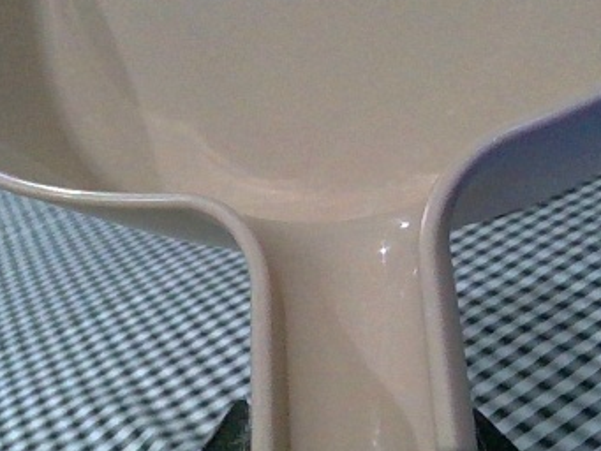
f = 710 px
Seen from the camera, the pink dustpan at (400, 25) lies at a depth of 7.0 in.
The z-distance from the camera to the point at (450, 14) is 6.9 in.
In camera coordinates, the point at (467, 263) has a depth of 28.5 in.
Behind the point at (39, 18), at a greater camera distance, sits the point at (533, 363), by 13.6 in.
